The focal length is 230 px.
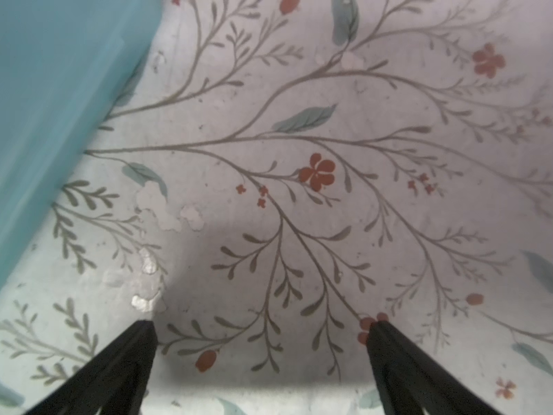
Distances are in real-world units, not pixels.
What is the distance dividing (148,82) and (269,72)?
51mm

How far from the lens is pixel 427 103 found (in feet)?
0.356

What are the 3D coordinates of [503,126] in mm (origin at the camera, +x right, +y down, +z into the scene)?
(103, -35, 113)

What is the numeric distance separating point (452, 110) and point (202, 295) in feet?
0.447

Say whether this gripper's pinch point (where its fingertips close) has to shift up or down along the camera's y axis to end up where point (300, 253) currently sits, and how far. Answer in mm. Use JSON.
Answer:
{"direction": "up", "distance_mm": 30}

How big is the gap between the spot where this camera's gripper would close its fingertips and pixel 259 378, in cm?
2.6

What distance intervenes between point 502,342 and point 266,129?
0.482 ft

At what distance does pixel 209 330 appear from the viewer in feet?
0.337

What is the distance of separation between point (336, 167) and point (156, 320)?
102 millimetres

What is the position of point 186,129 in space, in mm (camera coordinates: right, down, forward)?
(-39, -31, 96)

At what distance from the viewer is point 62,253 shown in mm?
93

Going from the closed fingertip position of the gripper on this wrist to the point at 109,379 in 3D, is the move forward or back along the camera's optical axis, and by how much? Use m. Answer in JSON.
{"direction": "back", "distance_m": 0.026}

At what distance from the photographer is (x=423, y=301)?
0.375ft

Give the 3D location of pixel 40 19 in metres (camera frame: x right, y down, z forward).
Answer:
(-0.096, -0.071, 0.087)

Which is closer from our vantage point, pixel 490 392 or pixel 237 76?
pixel 237 76

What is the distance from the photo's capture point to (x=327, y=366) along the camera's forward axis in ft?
0.362

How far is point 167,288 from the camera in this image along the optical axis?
10.0cm

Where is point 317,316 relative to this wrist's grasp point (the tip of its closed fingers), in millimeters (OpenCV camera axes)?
(24, -3, 13)

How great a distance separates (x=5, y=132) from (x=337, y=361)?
6.75 inches

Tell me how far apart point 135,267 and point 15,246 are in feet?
0.165

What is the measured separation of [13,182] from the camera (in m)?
0.089

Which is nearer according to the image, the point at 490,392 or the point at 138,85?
the point at 138,85

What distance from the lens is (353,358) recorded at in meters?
0.112

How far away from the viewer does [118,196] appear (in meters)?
0.095
